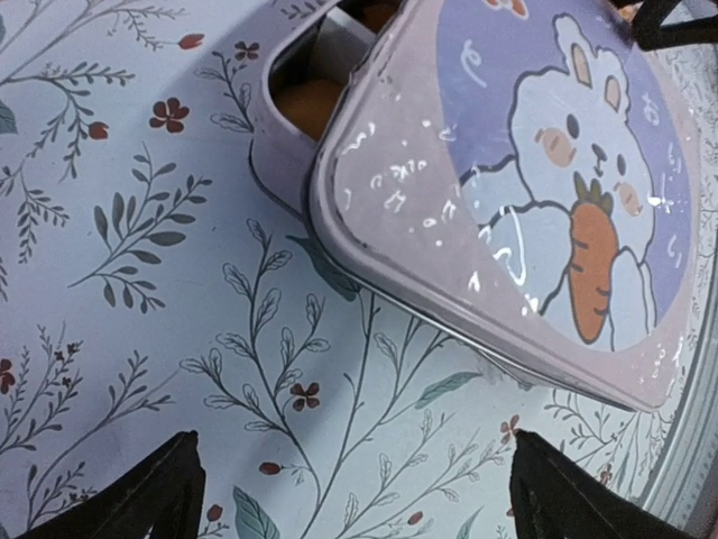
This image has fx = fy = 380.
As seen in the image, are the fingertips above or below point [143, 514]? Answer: The fingertips appear above point [143, 514] in the image.
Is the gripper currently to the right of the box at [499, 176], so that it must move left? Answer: nope
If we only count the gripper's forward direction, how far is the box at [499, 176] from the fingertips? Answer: Around 3.8 cm forward.
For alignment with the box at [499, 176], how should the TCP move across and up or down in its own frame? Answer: It's 4.0 cm right and 6.6 cm up.
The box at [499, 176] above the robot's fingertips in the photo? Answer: Yep.
